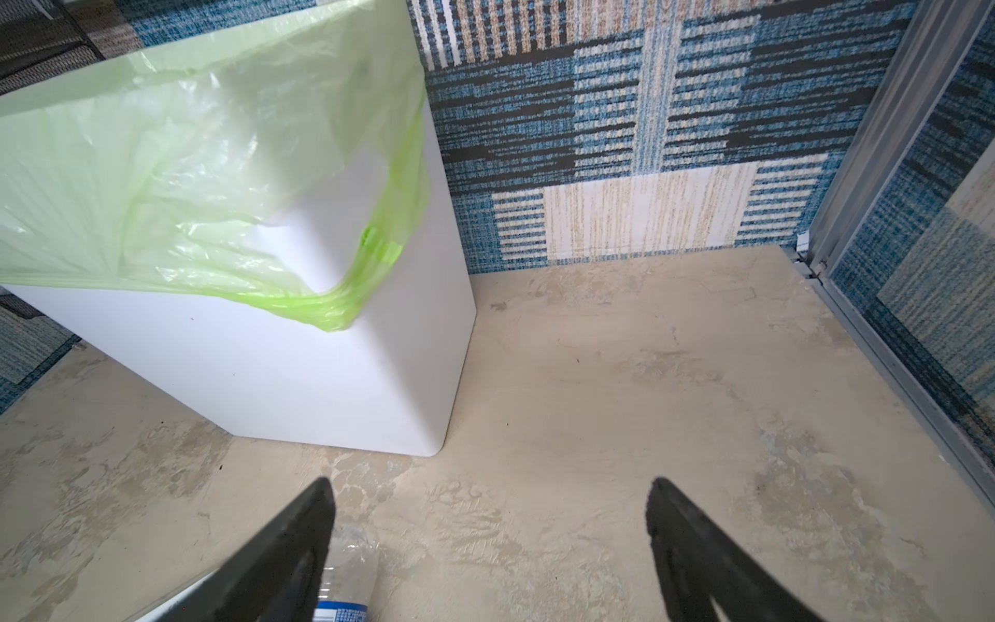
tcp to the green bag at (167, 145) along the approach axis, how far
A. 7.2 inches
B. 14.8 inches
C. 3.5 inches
C.
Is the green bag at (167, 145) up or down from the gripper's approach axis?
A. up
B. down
A.
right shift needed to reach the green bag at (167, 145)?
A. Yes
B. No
B.
